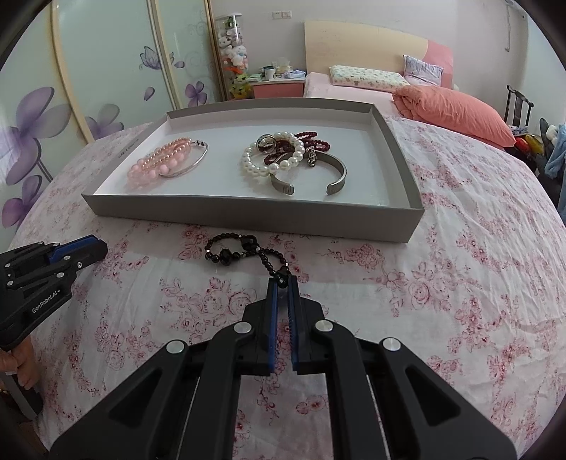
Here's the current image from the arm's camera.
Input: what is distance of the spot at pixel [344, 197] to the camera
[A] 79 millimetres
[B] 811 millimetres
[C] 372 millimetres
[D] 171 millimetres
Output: D
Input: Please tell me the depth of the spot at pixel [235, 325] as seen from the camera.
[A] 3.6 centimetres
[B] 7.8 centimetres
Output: B
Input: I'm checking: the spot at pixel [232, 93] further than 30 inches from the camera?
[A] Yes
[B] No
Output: A
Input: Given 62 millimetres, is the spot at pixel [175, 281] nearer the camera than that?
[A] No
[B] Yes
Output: A
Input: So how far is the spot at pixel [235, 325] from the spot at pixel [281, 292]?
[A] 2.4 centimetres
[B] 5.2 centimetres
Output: B
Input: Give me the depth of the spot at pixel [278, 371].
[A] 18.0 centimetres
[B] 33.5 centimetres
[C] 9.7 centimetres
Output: C
